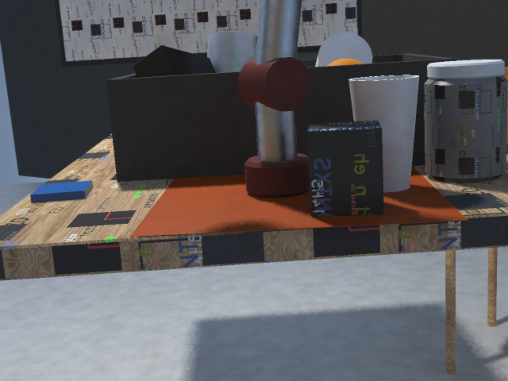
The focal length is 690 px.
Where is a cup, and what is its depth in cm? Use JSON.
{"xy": [393, 120], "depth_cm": 65.1}
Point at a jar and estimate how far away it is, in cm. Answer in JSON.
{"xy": [466, 121], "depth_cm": 67.4}
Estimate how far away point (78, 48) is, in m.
1.341
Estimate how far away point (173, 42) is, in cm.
132.9
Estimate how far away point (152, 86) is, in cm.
79.1
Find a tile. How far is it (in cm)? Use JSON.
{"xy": [62, 191], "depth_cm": 73.4}
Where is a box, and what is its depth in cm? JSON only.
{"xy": [345, 168], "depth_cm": 58.5}
